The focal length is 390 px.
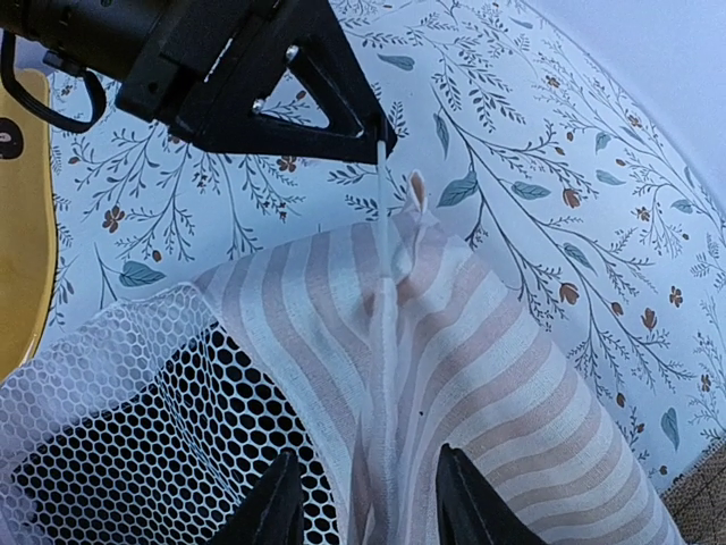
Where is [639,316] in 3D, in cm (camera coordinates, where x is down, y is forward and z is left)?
(3.2, 22.3, -19.2)

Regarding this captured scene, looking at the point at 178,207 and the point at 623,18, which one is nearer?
the point at 178,207

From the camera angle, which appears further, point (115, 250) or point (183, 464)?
point (115, 250)

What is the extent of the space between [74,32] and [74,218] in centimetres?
17.8

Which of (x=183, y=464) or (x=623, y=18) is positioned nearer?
(x=183, y=464)

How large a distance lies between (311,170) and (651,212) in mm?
270

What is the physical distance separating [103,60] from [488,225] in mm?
223

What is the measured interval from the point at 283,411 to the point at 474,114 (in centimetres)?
24.2

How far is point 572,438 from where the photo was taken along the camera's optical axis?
0.376ft

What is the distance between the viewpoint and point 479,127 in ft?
0.870

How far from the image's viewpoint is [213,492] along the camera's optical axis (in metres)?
0.164

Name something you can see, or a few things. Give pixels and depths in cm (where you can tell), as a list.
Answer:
- tent (488,375): 12.5 cm
- thin clear pole (383,216)

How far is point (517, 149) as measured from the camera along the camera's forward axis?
10.29 inches

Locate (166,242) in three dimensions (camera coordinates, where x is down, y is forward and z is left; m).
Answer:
(-0.017, 0.220, 0.124)

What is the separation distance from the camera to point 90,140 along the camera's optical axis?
0.244m

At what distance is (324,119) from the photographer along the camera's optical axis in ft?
0.843

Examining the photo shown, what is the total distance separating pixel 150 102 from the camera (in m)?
0.089

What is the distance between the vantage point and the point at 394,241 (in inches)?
5.22
